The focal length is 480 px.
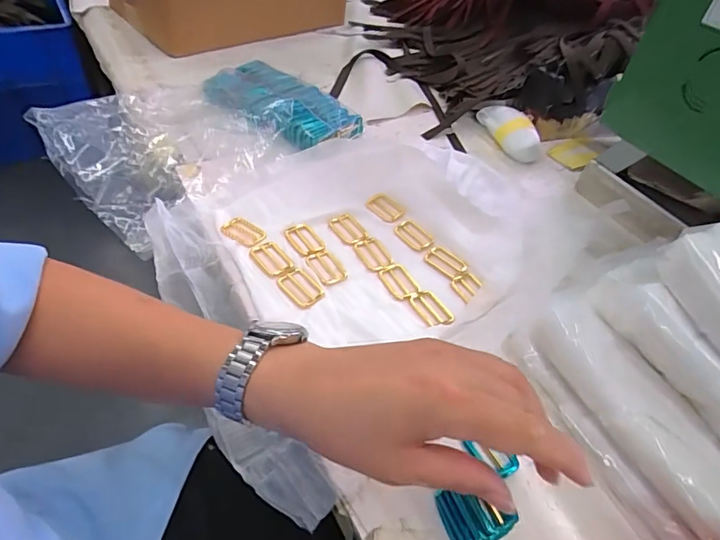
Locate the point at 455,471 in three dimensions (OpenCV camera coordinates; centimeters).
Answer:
(5.3, 11.1, 26.3)

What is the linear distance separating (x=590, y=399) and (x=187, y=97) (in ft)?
1.994

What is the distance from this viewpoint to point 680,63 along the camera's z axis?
0.372 m

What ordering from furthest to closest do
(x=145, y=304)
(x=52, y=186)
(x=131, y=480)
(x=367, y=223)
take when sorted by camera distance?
(x=52, y=186), (x=367, y=223), (x=131, y=480), (x=145, y=304)

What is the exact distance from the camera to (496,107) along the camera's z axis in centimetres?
72.5

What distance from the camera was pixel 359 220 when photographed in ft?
1.831

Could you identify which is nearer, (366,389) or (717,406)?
(366,389)

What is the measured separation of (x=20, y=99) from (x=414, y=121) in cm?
151.6

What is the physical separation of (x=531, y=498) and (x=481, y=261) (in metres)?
0.231

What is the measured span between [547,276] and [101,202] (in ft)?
1.627

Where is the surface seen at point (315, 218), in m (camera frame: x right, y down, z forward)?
(-0.050, -0.058, 0.539)

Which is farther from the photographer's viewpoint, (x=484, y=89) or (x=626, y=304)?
(x=484, y=89)

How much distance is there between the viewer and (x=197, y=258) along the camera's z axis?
47.7cm

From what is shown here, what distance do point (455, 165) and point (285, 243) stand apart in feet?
0.733

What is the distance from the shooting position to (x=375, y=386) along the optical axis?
0.859ft

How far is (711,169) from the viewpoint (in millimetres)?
430

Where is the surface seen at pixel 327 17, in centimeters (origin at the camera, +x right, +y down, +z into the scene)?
(-6.5, -50.0, 94.3)

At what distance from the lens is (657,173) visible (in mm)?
567

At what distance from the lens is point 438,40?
90.8 cm

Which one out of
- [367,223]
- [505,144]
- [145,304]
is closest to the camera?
[145,304]

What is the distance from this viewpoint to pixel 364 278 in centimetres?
49.5

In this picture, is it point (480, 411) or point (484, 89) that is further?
point (484, 89)

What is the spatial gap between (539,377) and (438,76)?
60.6cm
